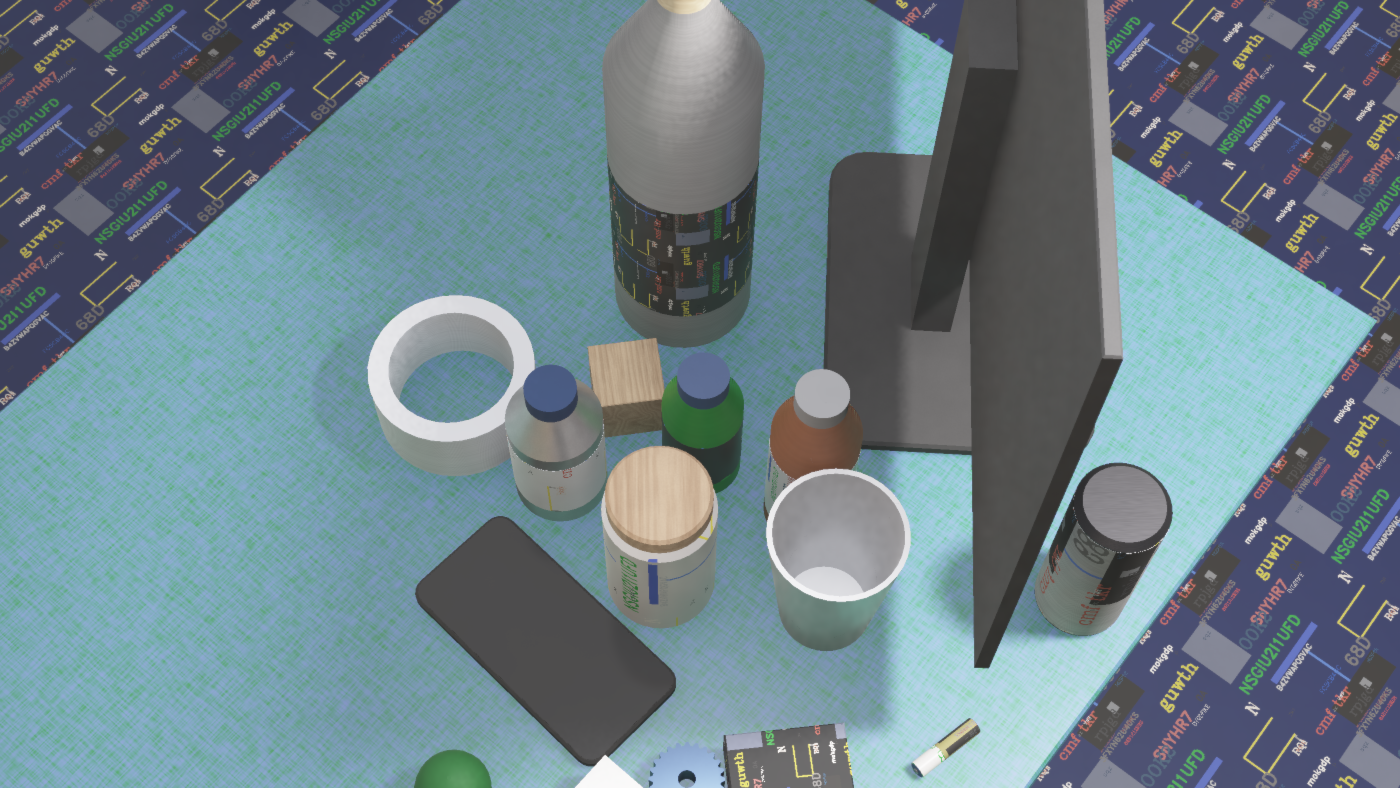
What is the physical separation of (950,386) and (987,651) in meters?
0.237

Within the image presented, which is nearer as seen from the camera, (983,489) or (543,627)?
(983,489)

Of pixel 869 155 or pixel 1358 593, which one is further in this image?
pixel 1358 593

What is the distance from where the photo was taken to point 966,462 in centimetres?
116.4

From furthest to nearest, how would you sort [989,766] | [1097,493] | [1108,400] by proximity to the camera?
[1108,400] > [989,766] > [1097,493]

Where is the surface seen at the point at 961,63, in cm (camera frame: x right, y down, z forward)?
(13.8, -17.5, 99.2)

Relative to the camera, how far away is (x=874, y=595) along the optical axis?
101.0 cm

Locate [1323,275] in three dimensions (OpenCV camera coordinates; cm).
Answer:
(72.8, -13.8, 219.5)

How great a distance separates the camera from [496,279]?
1223 millimetres

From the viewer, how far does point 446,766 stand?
102.9cm

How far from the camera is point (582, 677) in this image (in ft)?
3.571

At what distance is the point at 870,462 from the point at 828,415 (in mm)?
161

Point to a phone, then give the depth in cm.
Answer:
[546,640], 109.9 cm

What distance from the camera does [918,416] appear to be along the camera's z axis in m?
1.168

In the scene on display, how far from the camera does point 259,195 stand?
1251 millimetres

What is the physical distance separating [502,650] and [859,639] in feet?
0.689

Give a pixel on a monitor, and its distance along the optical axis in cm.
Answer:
(1026, 279), 90.0 cm

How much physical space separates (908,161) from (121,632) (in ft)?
1.916

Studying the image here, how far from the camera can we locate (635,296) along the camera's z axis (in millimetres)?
1165
